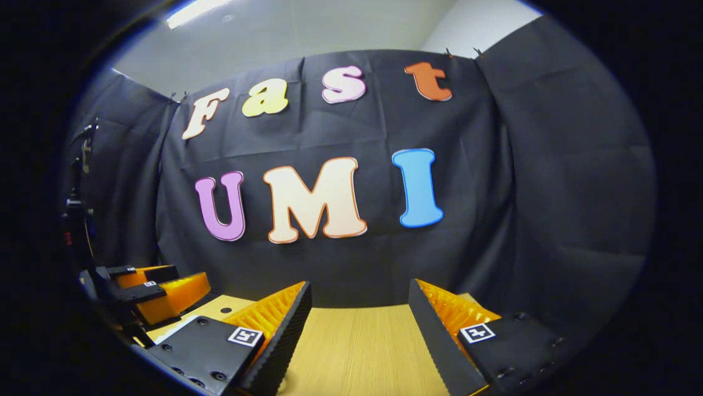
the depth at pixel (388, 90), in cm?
74.5 centimetres, roughly.
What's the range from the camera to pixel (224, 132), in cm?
About 78.3 centimetres from the camera.
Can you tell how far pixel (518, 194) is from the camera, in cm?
Somewhere near 60.7 centimetres.
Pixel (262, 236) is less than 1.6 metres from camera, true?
Yes.
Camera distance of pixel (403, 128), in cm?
Around 72.2 centimetres.
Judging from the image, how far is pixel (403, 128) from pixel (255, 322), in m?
Roughly 0.792 metres.
